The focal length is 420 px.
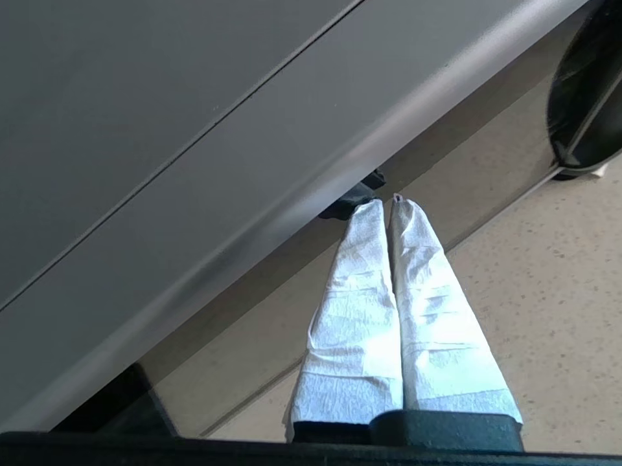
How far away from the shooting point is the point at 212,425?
0.39 m

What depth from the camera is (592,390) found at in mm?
290

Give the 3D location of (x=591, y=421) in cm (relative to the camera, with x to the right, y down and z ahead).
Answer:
(20.4, 13.7, 28.6)

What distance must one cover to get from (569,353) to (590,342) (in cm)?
1.8

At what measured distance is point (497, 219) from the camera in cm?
33.6

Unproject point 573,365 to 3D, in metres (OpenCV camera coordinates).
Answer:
(0.196, 0.099, 0.297)

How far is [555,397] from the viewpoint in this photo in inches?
11.68

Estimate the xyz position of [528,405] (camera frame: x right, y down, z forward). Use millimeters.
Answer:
(164, 131, 303)

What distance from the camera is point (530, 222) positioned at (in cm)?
32.5

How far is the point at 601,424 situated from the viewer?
284 mm

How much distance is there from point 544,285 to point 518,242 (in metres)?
0.04

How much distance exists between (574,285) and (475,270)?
0.244 ft

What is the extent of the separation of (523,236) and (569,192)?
51mm

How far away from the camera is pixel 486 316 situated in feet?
1.06

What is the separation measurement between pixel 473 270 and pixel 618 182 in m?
0.13

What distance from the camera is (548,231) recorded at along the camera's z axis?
1.048 ft

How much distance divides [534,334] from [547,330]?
0.01 meters

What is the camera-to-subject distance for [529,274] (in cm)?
31.9
